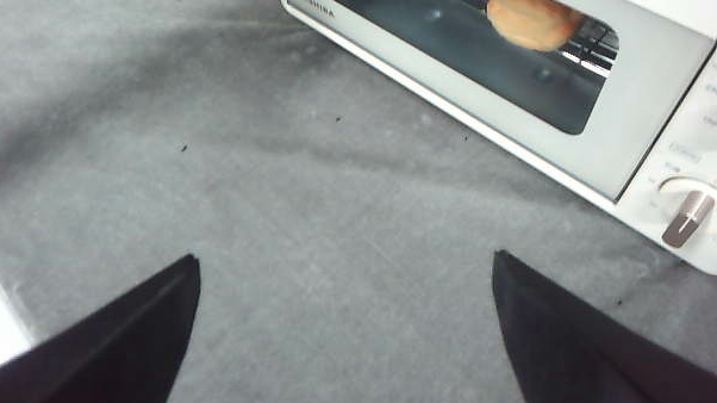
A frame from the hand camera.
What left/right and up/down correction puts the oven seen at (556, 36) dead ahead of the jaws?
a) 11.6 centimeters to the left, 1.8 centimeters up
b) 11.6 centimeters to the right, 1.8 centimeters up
b
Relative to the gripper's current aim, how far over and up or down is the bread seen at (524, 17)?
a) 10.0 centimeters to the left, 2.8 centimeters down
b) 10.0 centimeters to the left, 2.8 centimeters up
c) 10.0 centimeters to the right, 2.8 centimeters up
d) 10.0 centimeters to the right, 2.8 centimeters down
c
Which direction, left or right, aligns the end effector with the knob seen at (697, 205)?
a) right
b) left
a
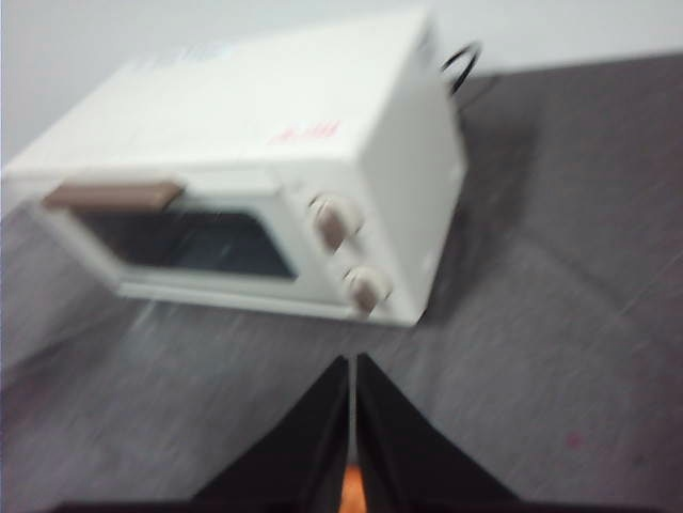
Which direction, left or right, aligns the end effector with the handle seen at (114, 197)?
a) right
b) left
b
